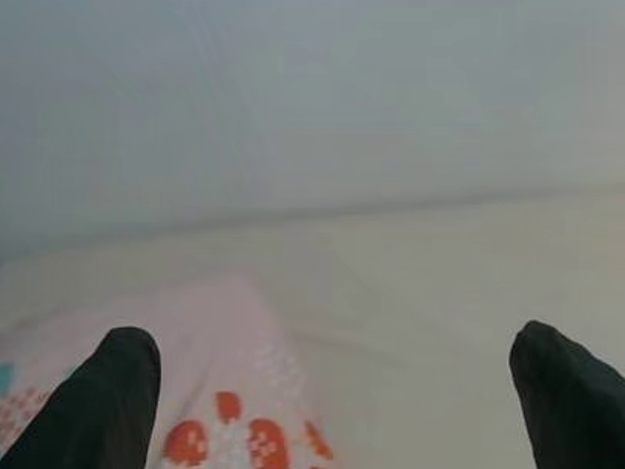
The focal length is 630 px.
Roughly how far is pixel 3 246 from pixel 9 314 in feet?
0.486

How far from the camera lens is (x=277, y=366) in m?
0.510

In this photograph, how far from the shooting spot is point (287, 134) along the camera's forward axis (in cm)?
86.3

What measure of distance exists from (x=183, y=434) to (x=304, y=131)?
53.9 centimetres

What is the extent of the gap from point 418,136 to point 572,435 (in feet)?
2.765

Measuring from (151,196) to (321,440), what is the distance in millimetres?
494

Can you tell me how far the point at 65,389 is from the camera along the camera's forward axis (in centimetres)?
8.3

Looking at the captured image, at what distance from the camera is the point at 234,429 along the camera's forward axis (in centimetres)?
42.1

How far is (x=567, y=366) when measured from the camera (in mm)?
88

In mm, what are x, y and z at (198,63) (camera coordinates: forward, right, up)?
(796, -143, 212)

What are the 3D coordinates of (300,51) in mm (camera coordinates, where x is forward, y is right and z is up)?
(815, -17, 231)

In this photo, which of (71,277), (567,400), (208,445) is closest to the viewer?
(567,400)

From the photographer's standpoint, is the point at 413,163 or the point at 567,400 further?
the point at 413,163

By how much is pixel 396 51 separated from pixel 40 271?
0.551 metres

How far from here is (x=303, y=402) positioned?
0.505 m

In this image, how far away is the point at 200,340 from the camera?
1.636 ft

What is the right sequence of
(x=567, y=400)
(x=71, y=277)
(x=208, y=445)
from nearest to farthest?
(x=567, y=400)
(x=208, y=445)
(x=71, y=277)

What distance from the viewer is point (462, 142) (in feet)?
3.027

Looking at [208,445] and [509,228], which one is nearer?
[208,445]

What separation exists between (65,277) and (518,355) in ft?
2.564

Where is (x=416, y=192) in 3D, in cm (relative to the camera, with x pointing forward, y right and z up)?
(94.6, 15.4, 6.0)

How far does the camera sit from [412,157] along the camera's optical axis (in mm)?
918
